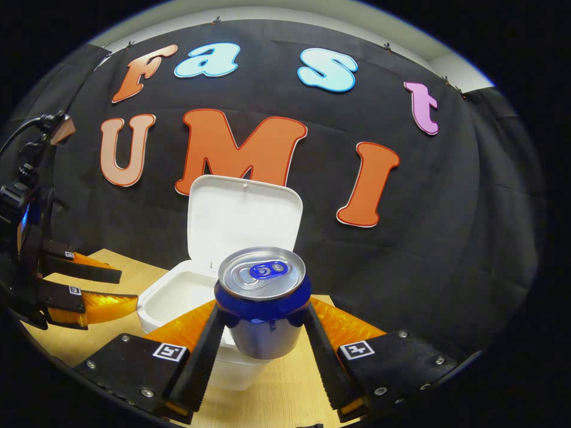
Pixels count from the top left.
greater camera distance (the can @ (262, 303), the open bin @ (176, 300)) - the open bin
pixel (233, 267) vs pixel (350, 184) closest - pixel (233, 267)
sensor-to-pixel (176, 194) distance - 0.518 m
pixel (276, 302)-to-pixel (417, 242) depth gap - 0.518 m
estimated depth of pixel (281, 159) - 0.489 m
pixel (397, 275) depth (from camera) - 0.658 m
